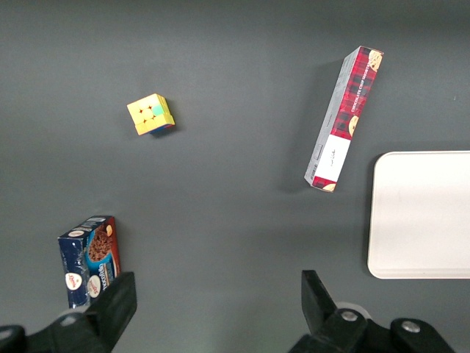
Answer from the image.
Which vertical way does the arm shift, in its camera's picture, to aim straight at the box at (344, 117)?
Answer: Up
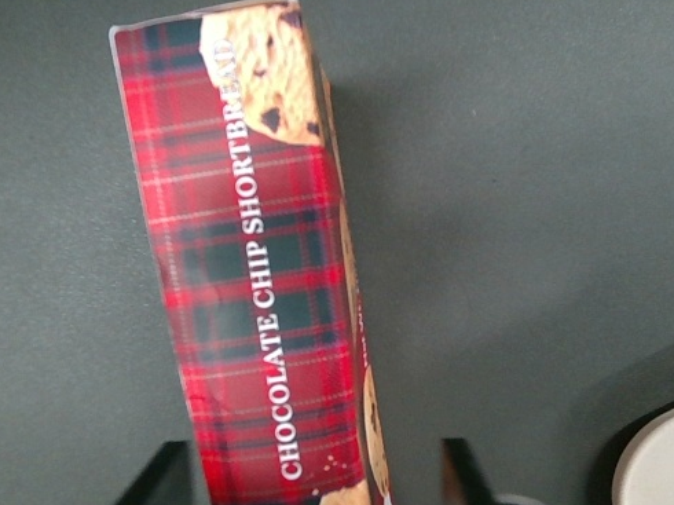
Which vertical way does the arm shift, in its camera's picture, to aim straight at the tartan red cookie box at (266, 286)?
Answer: Up
